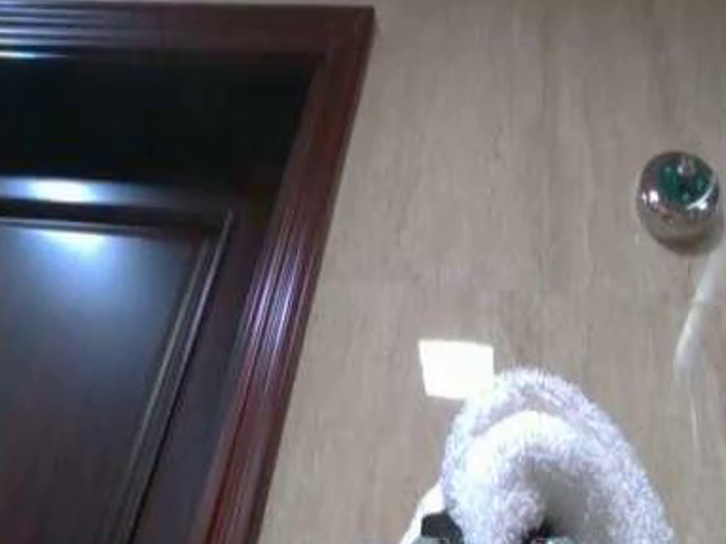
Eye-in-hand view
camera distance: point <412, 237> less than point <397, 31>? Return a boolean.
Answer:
True
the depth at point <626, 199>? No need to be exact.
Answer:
Around 693 mm.
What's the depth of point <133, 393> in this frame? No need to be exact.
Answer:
Around 791 mm.
